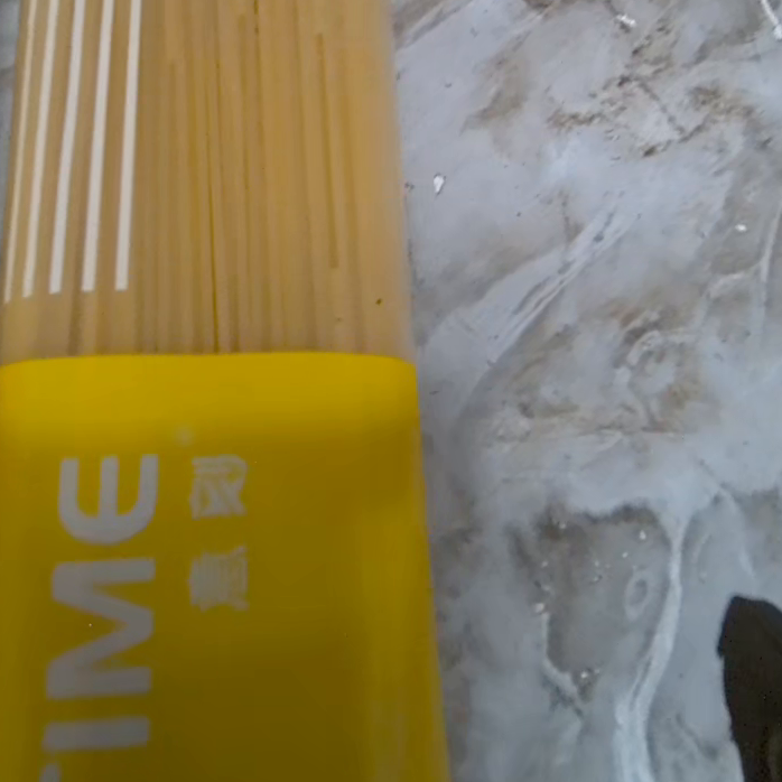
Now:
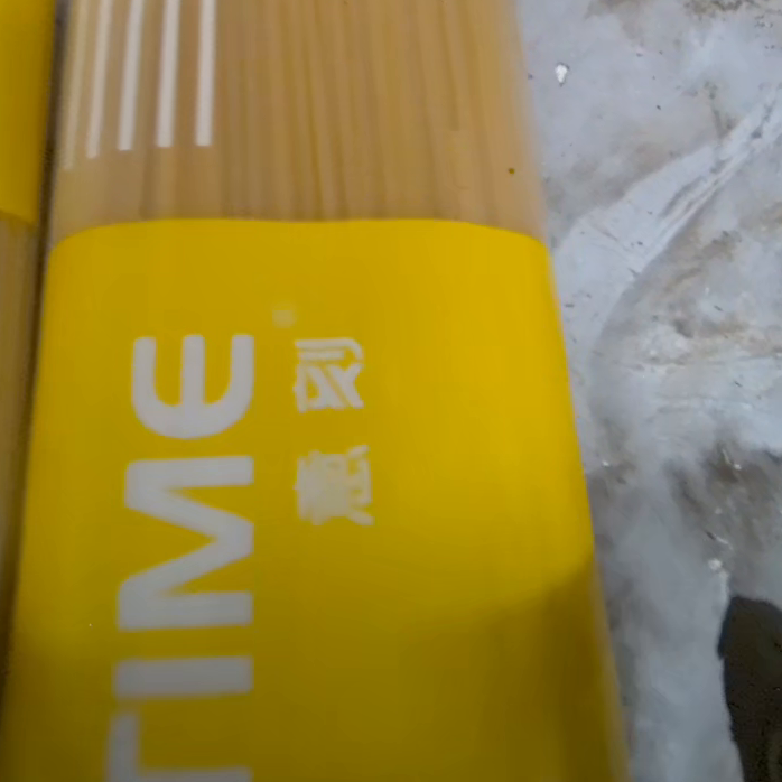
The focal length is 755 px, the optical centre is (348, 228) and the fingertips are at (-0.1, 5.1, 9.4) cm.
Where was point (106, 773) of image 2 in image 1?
out of view
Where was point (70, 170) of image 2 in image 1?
[5, 306]
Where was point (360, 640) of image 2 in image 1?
[236, 700]
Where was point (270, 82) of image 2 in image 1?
[180, 231]
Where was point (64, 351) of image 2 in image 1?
[1, 469]
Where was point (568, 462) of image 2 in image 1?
[415, 547]
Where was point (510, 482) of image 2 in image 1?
[363, 569]
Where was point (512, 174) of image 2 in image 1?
[380, 304]
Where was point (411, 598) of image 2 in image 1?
[278, 666]
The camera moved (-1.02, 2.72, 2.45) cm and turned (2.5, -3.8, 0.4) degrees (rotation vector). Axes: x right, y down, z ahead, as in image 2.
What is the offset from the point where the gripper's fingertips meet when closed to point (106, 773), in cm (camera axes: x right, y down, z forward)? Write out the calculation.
In image 1: out of view, so can't triangulate
Estimated depth ≈ 8.1 cm
Right of the camera ≈ -2.6 cm
Down from the camera ≈ 5.4 cm
From the fingertips = (right, down, depth) - fingertips = (-2.6, 5.4, 8.1) - (-0.1, 5.1, 9.4) = (-2.5, 0.3, -1.3) cm
Between the fingers? maybe
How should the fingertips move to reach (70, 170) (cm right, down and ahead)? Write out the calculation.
In image 1: (5, 306)
Lens distortion: small
Corrected for the turn = (5, 306) rotated by (-2.5, 3.8, -0.4) degrees = (63, 339)
Disparity in y = 339 - 170 = 169 px
Pixels from centre = 339 - 228 = 111 px
Depth = (focal length * move down - pixels from centre * move ahead) / disparity = (755 * 2.72 - 111 * 2.45) / 169 = (2053.6 - 271.95) / 169 = 1781.65 / 169 = 10.5 cm
Right of the camera = (x - centre x) * depth / focal length = (70 - 348) * 10.5 / 755 = -3.9 cm
Down from the camera = (y - centre y) * depth / focal length = (170 - 228) * 10.5 / 755 = -0.8 cm
From the fingertips = (right, down, depth) - fingertips = (-3.9, -0.8, 10.5) - (-0.1, 5.1, 9.4) = (-3.8, -5.9, 1.1) cm
Between the fingers? no
